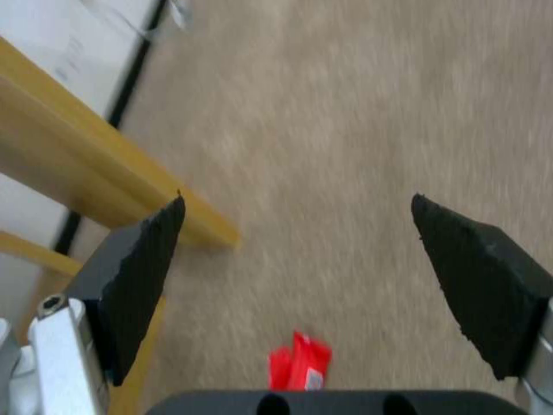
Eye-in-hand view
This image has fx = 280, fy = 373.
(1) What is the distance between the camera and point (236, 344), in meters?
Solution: 0.442m
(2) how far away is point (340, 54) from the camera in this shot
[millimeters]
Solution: 541mm
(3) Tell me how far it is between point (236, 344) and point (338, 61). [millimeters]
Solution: 427mm
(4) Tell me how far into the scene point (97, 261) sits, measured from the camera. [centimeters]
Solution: 8.5cm
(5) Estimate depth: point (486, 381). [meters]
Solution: 0.279m
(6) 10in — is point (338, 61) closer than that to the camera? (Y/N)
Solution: N
